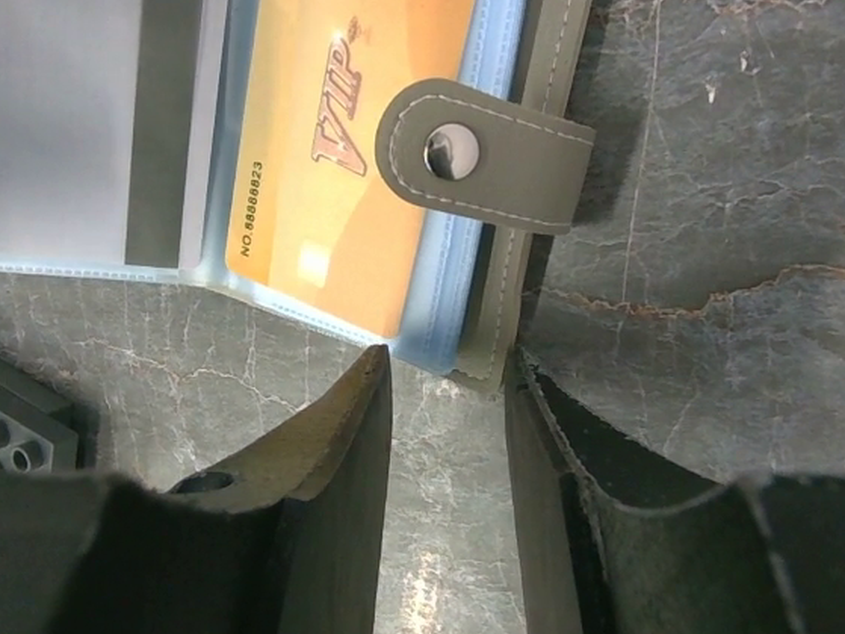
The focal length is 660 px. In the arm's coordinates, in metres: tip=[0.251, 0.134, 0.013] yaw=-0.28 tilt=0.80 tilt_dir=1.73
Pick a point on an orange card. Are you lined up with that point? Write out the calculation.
Orange card: at (366, 8)
Where the gripper would land if it went straight down: (447, 357)
Error right in the image ≈ -0.017 m
Error up in the image ≈ 0.076 m
Image right, in the arm's axes = (cos(yaw), sin(yaw)) = (cos(-0.28), sin(-0.28)) = (0.961, -0.276)
Image up, in the arm's axes = (-sin(yaw), cos(yaw)) = (0.276, 0.961)
Move = error right × image right + error up × image up = -0.017 × (0.961, -0.276) + 0.076 × (0.276, 0.961) = (0.005, 0.078) m
New position = tip + move = (0.251, 0.134) + (0.005, 0.078) = (0.256, 0.212) m
Length of the move = √(0.005² + 0.078²) = 0.078 m
Lined up (within 0.02 m)? 0.078 ≥ 0.02, so no
